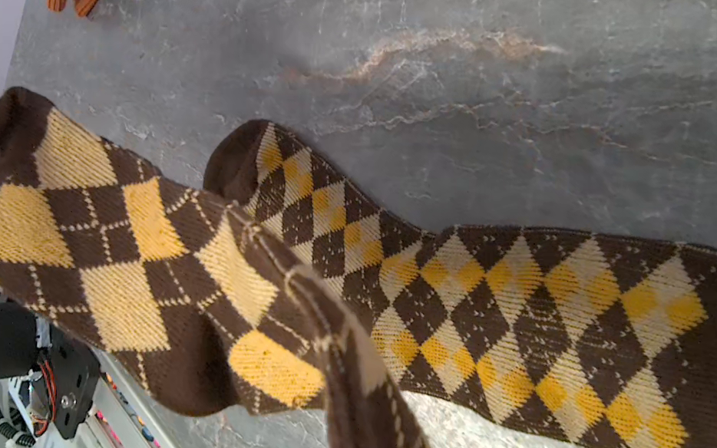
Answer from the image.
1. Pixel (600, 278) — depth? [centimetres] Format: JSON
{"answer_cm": 19.6}
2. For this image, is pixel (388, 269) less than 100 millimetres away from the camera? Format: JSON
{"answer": false}
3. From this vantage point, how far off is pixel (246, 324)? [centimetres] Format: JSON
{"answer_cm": 17.5}
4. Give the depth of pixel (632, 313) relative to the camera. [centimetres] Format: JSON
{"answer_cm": 19.0}
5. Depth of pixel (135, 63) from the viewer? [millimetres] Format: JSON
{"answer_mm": 411}
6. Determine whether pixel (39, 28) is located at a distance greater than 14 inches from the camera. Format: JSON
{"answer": true}
